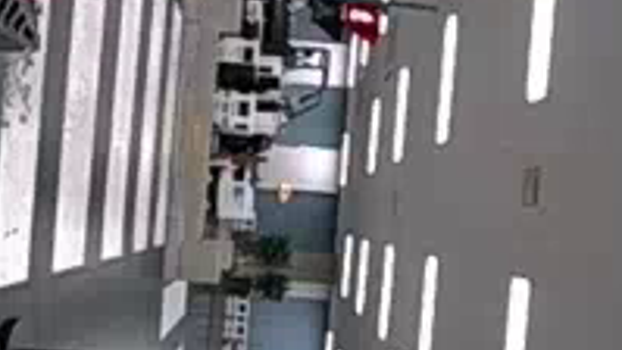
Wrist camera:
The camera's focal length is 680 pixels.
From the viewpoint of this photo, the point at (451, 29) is 22 feet away.
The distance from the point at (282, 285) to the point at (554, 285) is 21 feet.
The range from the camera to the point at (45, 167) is 9 feet.
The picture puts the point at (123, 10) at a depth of 13 feet.
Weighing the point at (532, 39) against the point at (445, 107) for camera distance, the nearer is the point at (532, 39).
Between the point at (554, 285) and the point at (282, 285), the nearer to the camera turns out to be the point at (554, 285).
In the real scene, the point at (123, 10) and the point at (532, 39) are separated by 9 feet, point to point.
